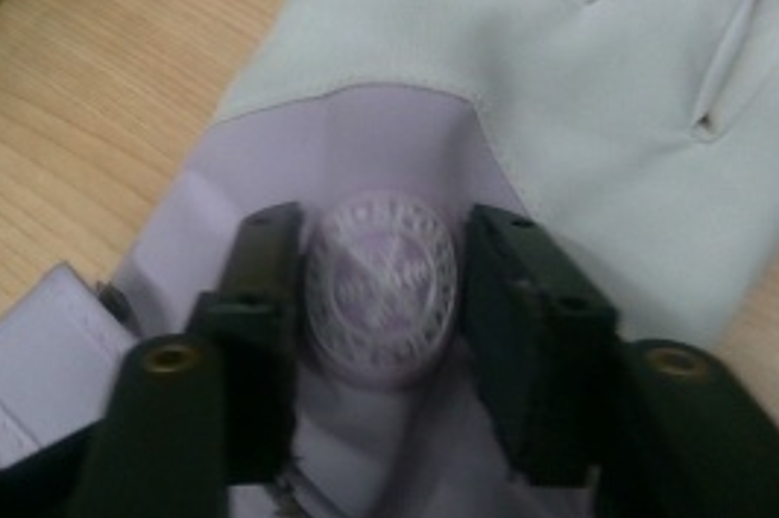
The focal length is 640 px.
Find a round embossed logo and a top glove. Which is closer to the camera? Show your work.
Round embossed logo: at (382, 282), depth ≈ 9.5 cm
Top glove: at (581, 71), depth ≈ 13.4 cm
Compare the depths: 9.5 < 13.4
Closer to the camera: round embossed logo
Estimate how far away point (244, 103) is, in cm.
12.3
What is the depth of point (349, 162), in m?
0.110
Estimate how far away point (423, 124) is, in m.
0.113
